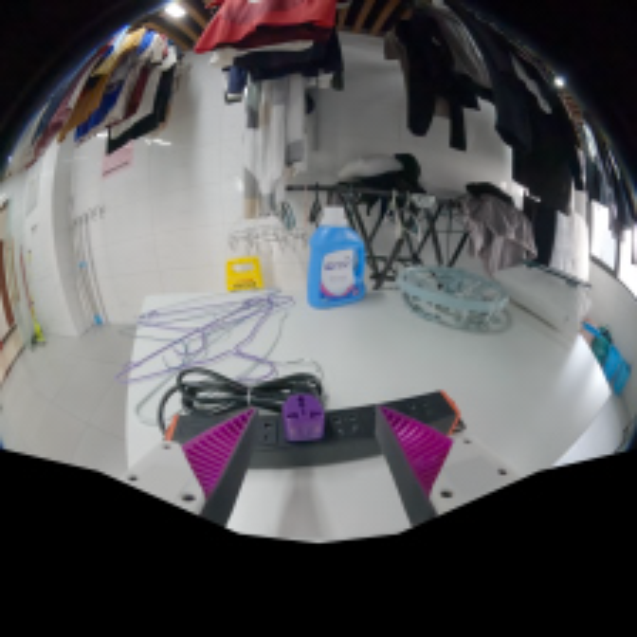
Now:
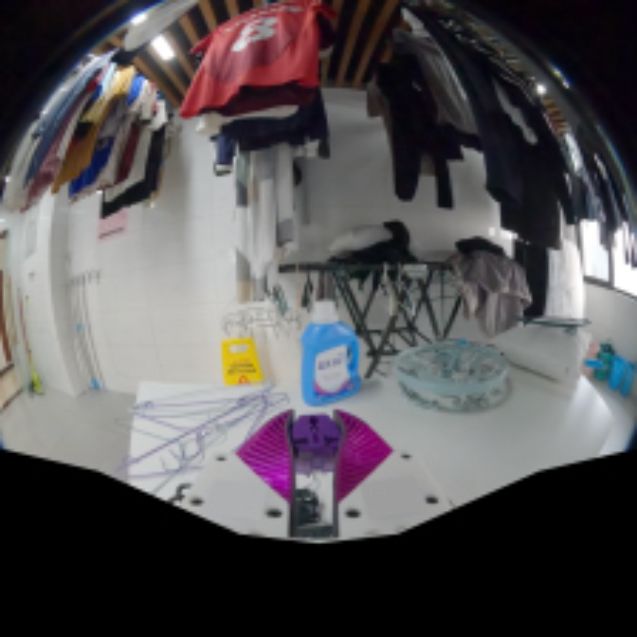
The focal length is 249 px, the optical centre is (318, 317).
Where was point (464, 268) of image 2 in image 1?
[472, 208]
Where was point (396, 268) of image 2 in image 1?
[405, 196]
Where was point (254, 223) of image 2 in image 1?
[264, 144]
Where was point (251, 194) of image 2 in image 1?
[262, 118]
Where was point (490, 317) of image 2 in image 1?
[494, 258]
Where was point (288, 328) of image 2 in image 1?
[294, 243]
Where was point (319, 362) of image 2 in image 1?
[327, 263]
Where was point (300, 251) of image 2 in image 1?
[308, 173]
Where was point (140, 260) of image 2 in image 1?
[145, 189]
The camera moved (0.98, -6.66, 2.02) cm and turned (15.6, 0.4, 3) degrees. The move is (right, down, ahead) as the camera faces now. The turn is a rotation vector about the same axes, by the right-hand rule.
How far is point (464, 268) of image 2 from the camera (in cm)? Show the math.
In image 1: (472, 208)
Lens distortion: too large to triangulate
Depth ≈ 112.9 cm
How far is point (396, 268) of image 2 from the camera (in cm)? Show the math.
In image 1: (405, 196)
Lens distortion: too large to triangulate
Depth ≈ 114.3 cm
